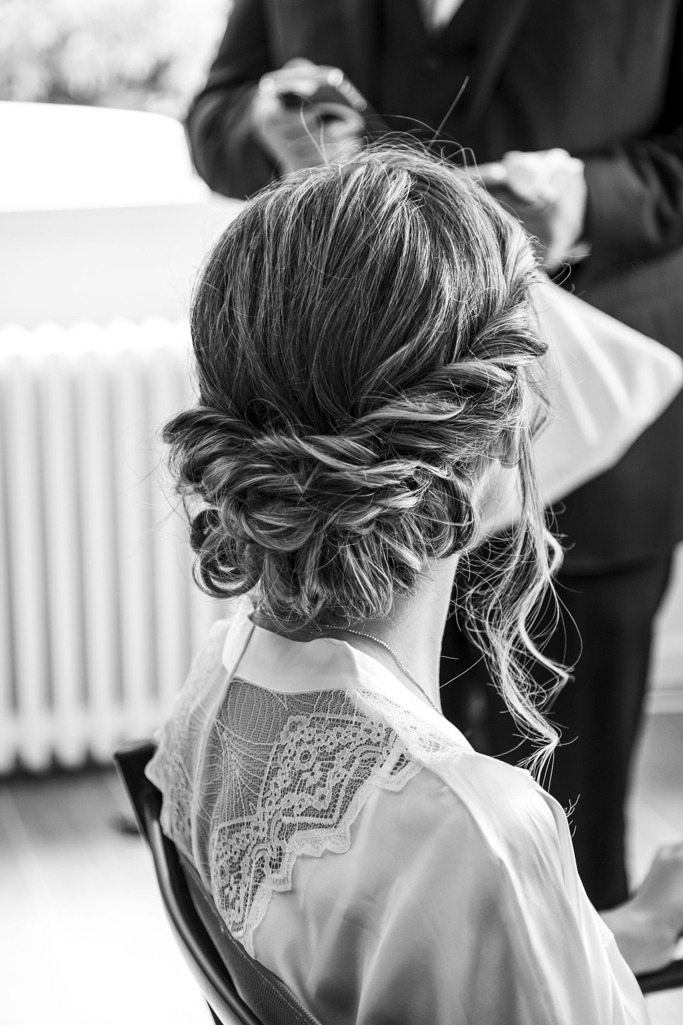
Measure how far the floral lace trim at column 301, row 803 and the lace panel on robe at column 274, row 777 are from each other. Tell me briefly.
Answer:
About 0.032 meters, straight-line.
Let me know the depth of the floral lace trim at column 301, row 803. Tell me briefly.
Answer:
About 0.931 meters from the camera.
